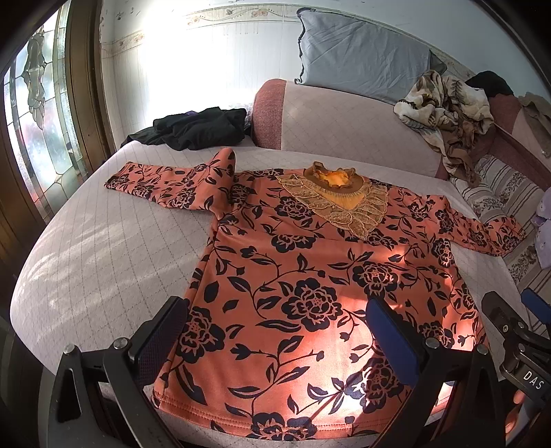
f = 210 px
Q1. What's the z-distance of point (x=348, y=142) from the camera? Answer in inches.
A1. 24.3 in

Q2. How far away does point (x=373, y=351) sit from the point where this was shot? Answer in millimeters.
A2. 205 mm

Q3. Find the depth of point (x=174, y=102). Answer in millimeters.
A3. 803 mm

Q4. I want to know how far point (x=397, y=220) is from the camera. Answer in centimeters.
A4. 40.5 cm

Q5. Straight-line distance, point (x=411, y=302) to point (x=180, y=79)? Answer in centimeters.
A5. 115.6 cm

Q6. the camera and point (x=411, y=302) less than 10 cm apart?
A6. no

